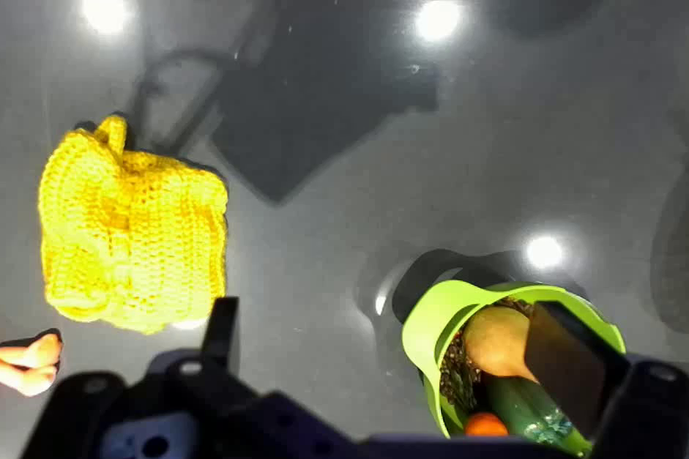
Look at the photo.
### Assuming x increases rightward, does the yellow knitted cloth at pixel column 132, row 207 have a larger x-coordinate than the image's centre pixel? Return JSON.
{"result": "no"}

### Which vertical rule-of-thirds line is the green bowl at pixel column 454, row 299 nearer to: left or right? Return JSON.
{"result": "right"}

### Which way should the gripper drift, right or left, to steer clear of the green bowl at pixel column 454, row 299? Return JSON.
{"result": "left"}

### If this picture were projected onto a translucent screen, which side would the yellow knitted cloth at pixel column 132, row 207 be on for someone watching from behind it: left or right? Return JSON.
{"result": "right"}

